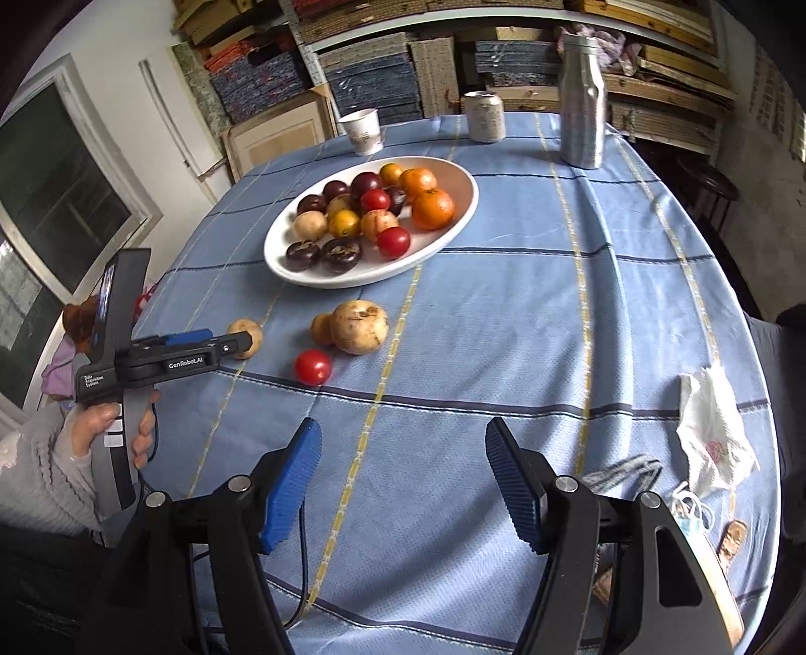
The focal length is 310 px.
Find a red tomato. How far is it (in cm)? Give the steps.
Position in the image: (315, 367)
Edges: (313, 348), (313, 385)
Span in the image = 385 - 348 = 37 px
Physical span ≈ 2.9 cm
Depth = focal length * physical span / span in the image = 310 * 2.9 / 37 = 24.3 cm
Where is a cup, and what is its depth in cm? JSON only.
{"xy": [362, 126], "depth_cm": 45.5}
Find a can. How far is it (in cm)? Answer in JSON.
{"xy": [482, 105], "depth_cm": 37.7}
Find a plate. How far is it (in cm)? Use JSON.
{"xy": [454, 180], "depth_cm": 33.4}
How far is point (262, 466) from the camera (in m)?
0.08
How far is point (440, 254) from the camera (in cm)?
30.3
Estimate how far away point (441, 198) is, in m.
0.29
